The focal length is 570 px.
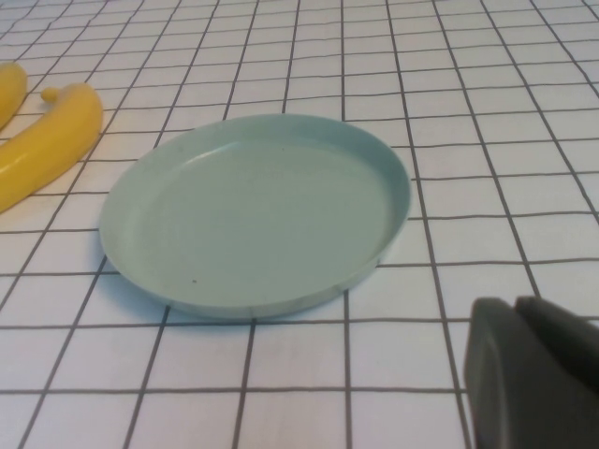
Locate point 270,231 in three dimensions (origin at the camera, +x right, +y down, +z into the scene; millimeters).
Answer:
(-16, -3, 348)

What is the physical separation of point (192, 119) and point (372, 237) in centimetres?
21.0

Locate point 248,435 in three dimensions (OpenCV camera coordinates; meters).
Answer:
(-0.022, 0.089, 0.254)

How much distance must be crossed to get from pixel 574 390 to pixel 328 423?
0.606ft

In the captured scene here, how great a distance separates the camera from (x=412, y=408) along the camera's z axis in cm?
25.7

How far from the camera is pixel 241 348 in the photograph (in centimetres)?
28.9

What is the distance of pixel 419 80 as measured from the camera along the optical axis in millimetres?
484

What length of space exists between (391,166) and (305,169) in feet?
0.20

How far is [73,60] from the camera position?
576 mm

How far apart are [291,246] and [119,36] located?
15.70 inches

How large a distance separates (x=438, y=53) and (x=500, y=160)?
0.560 feet

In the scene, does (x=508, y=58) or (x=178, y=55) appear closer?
(x=508, y=58)

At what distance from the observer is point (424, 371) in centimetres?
27.1

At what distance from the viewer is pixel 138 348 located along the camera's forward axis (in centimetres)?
29.6

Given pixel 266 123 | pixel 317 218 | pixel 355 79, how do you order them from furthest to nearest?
1. pixel 355 79
2. pixel 266 123
3. pixel 317 218

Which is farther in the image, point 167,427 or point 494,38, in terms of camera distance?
point 494,38

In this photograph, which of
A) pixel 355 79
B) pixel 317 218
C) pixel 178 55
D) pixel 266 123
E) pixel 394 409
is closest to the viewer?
pixel 394 409

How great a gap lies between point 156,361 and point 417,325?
134 millimetres

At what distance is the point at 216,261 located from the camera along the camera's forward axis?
0.33 meters

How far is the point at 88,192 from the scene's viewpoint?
403 millimetres

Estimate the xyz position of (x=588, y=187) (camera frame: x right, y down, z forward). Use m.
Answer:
(0.184, -0.031, 0.363)

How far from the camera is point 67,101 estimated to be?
44.2 cm

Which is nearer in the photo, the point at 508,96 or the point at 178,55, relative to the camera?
the point at 508,96
